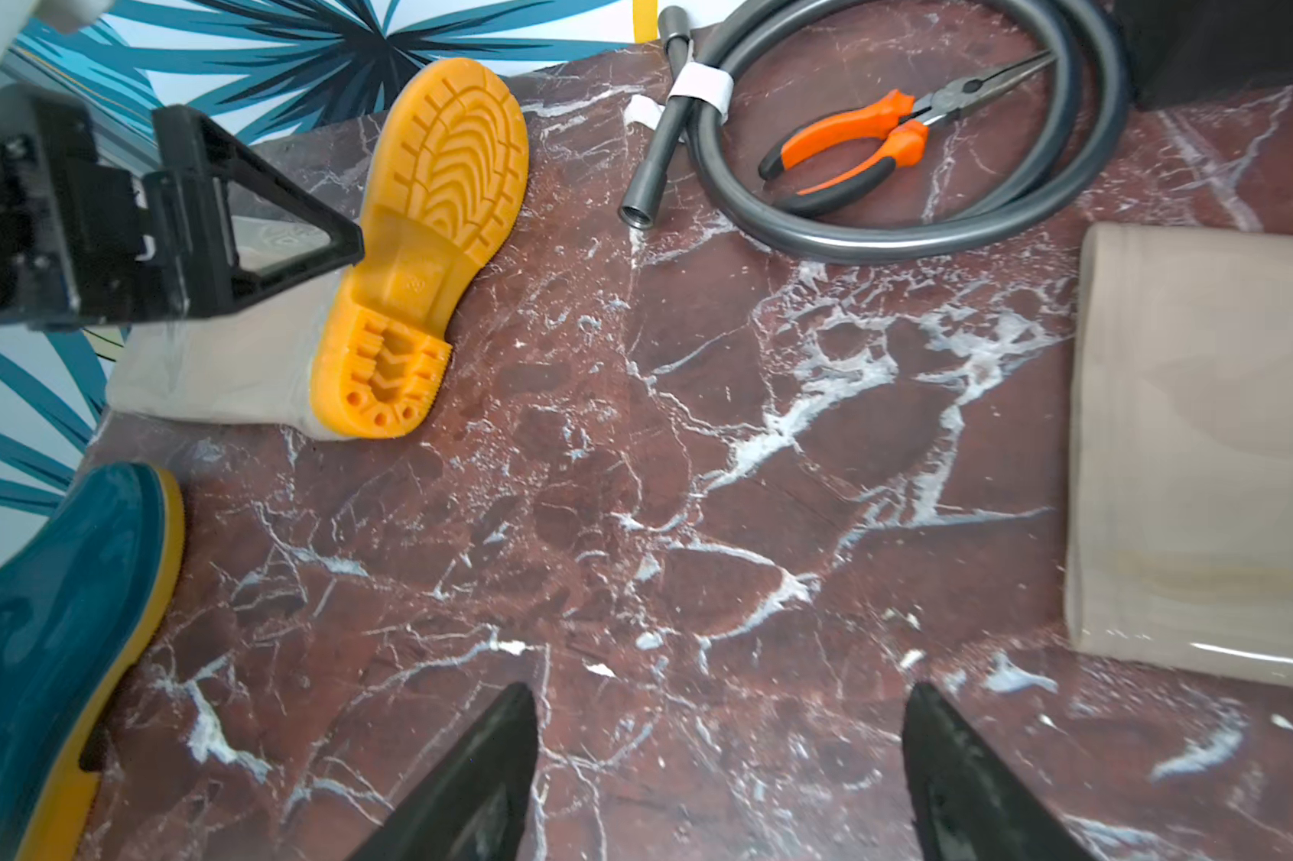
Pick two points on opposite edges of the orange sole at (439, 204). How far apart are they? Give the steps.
True size ≈ 23.4 cm
Edges: (373, 438), (480, 65)
Apparent size = √((480 − 373)² + (438 − 65)²) = 388 px
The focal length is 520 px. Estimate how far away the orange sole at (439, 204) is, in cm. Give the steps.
Depth = focal length × true size ÷ apparent size = 520 × 23.4 ÷ 388 = 31.4 cm
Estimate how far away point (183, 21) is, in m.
0.392
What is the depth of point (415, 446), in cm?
32.6
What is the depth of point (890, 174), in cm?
29.7
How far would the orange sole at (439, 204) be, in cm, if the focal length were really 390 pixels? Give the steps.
Depth = focal length × true size ÷ apparent size = 390 × 23.4 ÷ 388 = 23.5 cm
